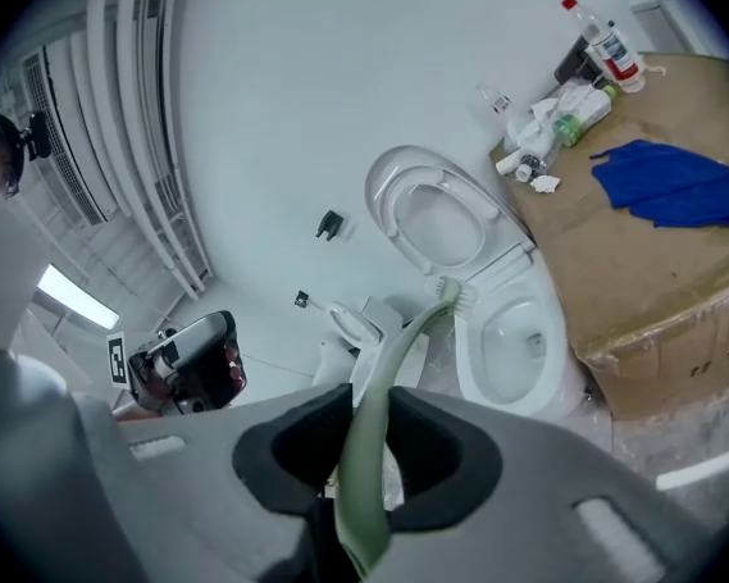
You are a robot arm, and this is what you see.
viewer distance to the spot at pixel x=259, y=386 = 2431 mm
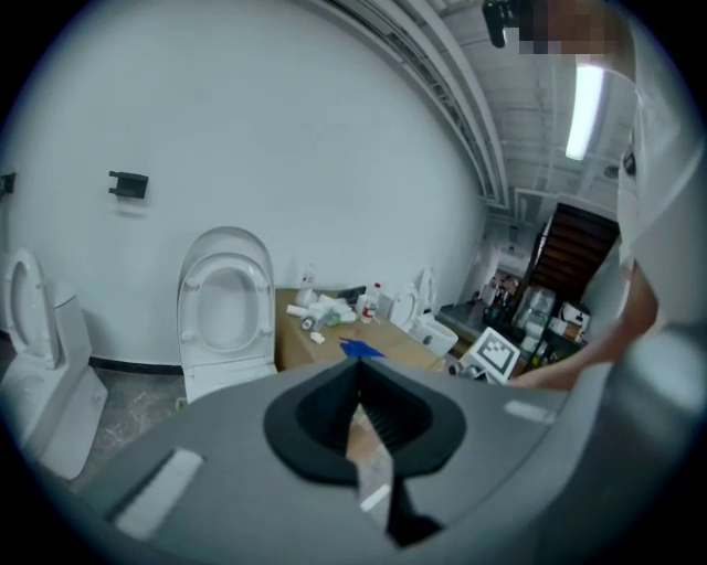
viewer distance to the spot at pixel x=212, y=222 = 624 mm
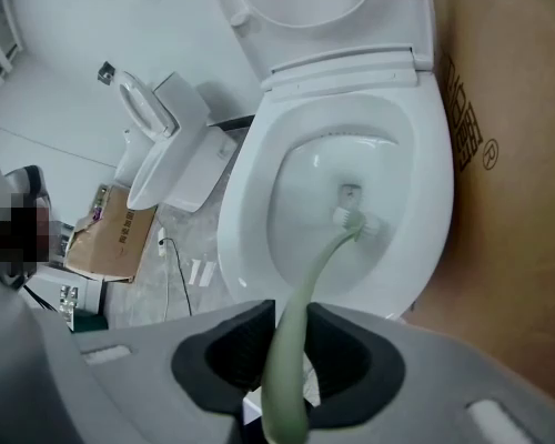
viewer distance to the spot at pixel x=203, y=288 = 873 mm
